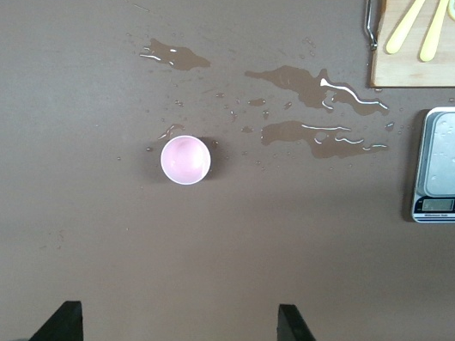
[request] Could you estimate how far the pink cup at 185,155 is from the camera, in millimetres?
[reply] 560 millimetres
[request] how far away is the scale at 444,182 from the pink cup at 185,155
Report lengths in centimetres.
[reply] 44.8 centimetres
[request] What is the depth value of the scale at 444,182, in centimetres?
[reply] 56.7 centimetres
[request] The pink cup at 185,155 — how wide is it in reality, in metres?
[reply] 0.081 metres
